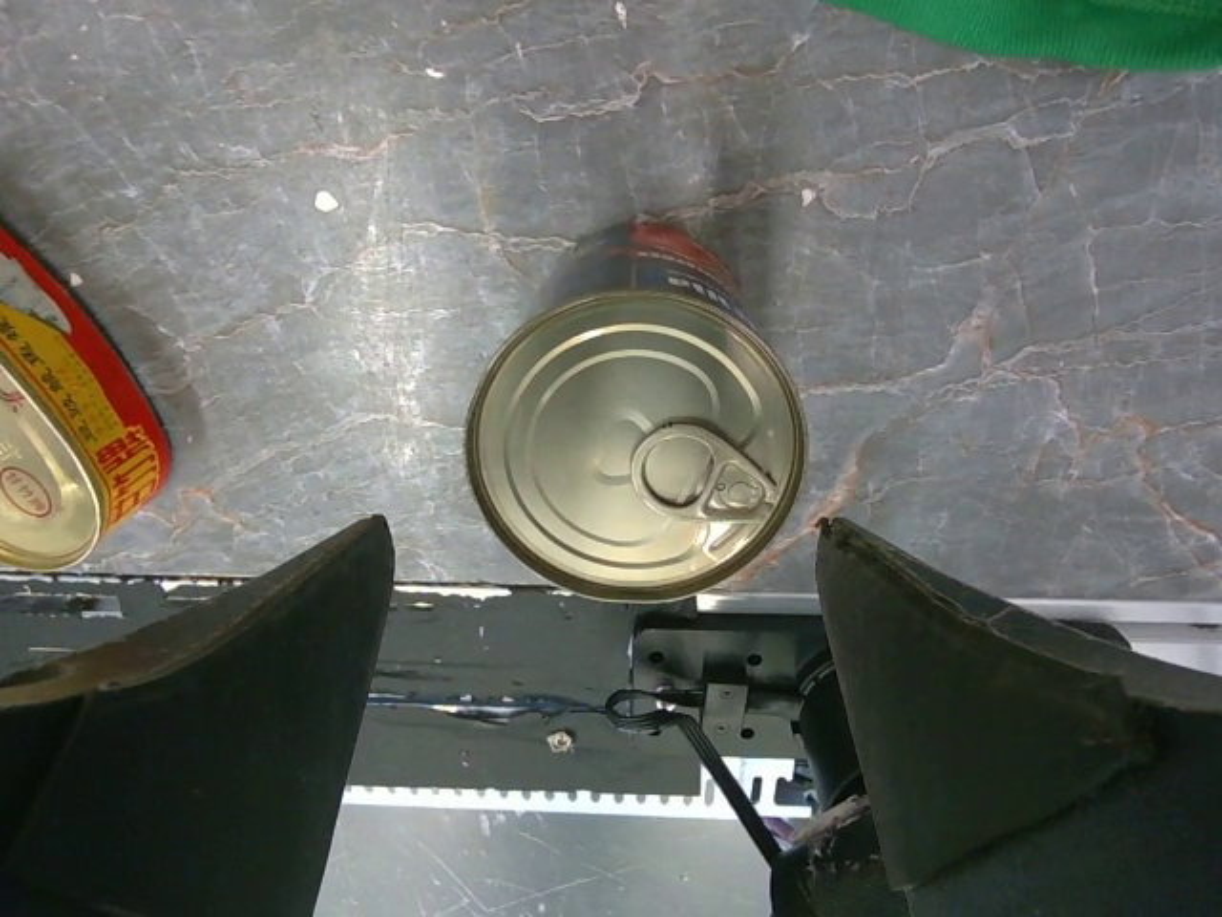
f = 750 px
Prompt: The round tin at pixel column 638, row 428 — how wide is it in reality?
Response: 3 inches

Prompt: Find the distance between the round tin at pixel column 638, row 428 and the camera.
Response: 6 inches

